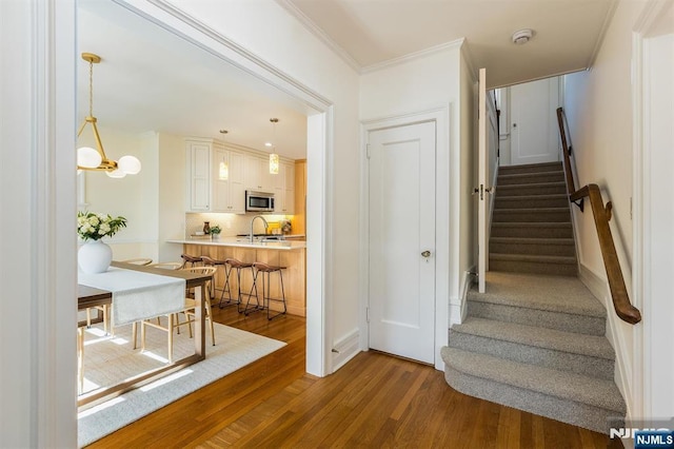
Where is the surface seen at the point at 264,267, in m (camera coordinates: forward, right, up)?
(4.03, -0.95, -0.56)

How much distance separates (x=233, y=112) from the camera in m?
4.14

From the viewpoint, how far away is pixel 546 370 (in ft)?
7.02

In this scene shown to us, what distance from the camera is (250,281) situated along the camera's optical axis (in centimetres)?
466

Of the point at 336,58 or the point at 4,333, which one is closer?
the point at 4,333

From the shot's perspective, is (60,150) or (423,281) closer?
(60,150)

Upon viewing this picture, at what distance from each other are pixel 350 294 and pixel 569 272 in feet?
8.38

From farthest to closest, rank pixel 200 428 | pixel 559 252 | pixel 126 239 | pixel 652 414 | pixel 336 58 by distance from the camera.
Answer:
pixel 126 239, pixel 559 252, pixel 336 58, pixel 200 428, pixel 652 414

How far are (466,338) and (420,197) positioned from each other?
1230 millimetres

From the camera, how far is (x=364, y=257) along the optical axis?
2990 millimetres

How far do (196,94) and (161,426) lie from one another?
3.25 m

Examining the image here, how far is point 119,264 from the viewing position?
3455mm

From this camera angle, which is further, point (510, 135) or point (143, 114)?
point (510, 135)

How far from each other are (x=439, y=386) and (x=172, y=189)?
5.05m

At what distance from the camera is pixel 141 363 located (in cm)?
272

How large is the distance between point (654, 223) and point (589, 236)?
1.65m

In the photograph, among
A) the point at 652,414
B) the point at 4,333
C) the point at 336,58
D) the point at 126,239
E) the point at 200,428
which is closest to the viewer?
the point at 4,333

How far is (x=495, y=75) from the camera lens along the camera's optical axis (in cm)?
320

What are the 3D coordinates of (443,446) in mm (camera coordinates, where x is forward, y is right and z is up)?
(1720, 603, -1250)

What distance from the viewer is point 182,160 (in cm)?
544

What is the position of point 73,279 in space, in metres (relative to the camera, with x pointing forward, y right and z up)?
(1.11, -0.96, -0.20)

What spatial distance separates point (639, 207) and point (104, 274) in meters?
3.92

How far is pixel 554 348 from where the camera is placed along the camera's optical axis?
2.15 metres
